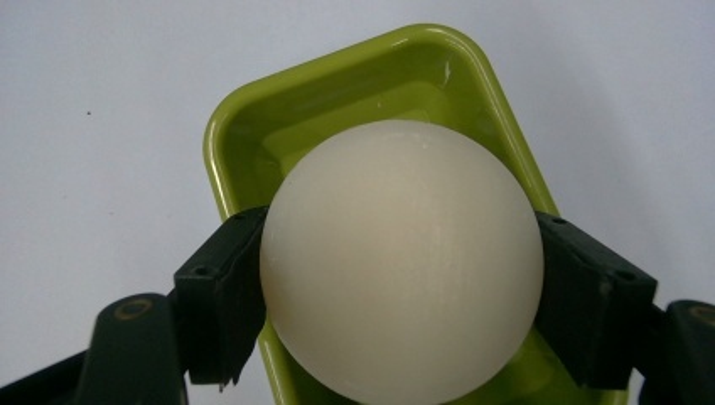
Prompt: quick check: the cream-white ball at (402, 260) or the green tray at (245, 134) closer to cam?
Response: the cream-white ball

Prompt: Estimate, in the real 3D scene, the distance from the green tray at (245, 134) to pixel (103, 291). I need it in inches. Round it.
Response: 4in

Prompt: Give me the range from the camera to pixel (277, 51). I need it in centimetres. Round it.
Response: 16cm

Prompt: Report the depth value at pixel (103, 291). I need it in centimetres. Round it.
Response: 14cm

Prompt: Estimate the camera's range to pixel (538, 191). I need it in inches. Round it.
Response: 4in

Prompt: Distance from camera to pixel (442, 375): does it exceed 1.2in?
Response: yes

